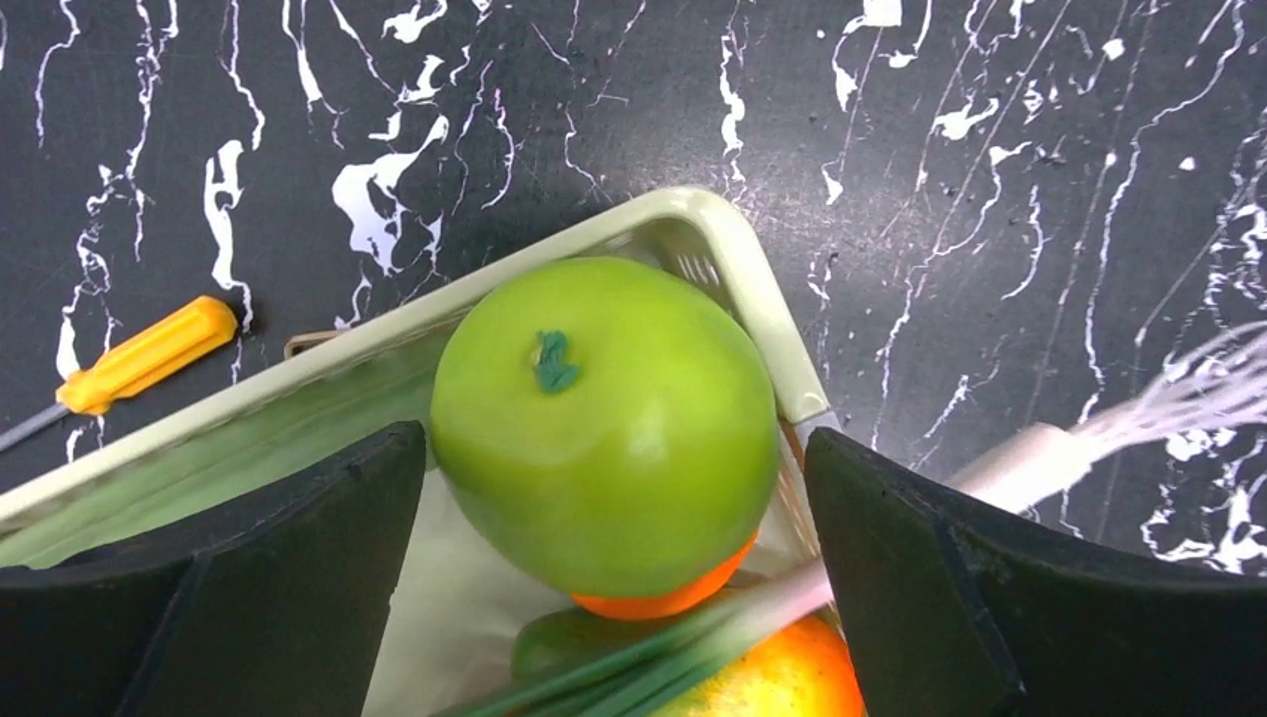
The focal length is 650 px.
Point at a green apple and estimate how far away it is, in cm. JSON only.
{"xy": [604, 426], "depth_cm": 12.0}
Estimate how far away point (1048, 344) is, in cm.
23.5
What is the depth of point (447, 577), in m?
0.253
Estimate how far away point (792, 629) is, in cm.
21.1
